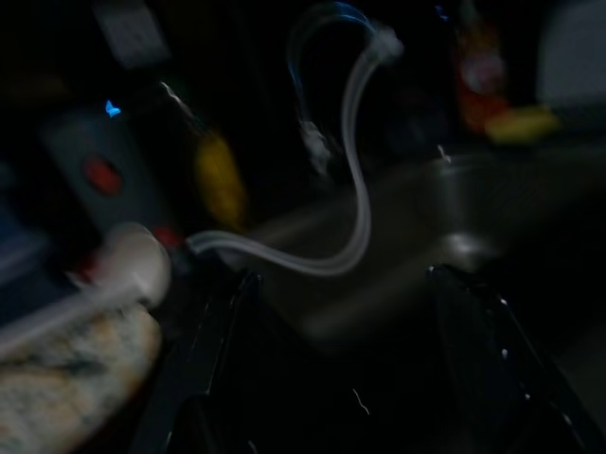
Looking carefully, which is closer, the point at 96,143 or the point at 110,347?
the point at 110,347

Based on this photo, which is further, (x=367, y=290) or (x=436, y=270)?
(x=367, y=290)

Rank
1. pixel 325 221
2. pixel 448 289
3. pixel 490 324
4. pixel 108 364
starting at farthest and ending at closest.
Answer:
pixel 325 221 → pixel 108 364 → pixel 448 289 → pixel 490 324

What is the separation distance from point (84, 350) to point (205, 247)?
0.317m

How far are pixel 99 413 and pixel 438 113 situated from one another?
2.647 feet

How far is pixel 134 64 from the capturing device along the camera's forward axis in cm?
64.3

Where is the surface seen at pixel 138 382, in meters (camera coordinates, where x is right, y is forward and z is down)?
(-0.130, 0.299, 0.122)

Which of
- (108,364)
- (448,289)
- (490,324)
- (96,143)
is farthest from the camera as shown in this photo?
(96,143)

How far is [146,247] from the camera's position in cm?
38.2

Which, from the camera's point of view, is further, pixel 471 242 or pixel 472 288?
pixel 471 242

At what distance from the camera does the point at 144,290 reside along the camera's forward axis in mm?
373

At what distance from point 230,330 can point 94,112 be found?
21.79 inches

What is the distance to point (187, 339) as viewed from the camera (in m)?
0.076

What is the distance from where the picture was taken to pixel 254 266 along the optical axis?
627 millimetres

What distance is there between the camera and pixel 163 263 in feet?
1.250

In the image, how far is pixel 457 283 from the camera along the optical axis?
0.093 m

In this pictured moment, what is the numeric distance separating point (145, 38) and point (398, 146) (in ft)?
1.728

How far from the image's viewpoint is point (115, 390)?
28.2cm

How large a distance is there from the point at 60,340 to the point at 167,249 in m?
0.124

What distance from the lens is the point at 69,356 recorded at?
33.4 cm

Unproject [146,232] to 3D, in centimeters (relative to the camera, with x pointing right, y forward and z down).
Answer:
(-15.8, 38.2, 0.7)

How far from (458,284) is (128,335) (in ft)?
1.058

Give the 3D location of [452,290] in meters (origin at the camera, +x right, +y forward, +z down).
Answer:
(0.036, 0.095, 0.016)
